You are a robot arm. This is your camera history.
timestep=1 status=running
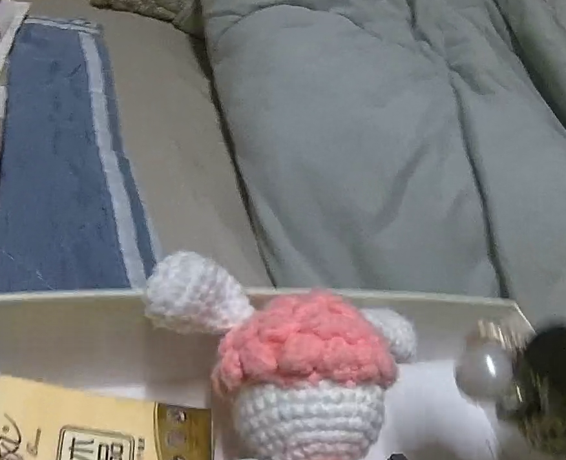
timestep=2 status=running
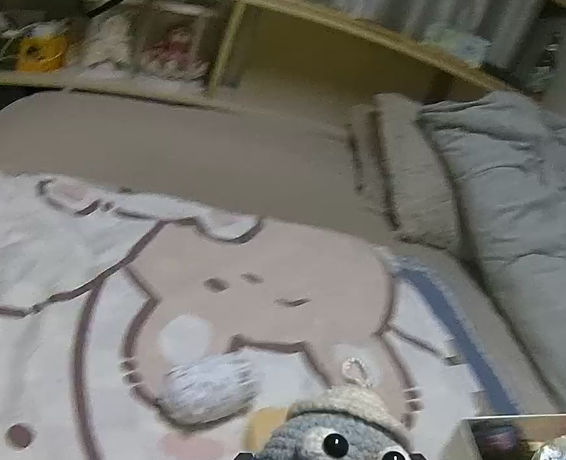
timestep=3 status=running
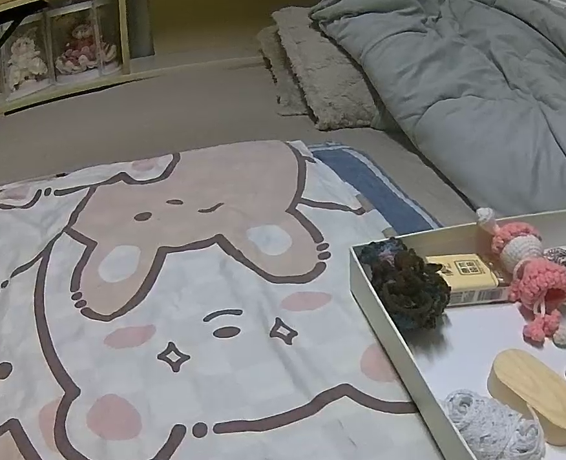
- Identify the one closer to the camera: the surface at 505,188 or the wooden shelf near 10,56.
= surface at 505,188
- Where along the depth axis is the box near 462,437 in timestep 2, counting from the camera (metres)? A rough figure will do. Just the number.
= 0.34
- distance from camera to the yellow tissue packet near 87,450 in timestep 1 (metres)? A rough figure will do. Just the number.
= 0.12
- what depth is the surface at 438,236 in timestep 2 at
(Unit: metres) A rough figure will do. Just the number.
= 0.84
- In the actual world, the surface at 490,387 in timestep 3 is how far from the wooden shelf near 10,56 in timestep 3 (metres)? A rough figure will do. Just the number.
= 1.29
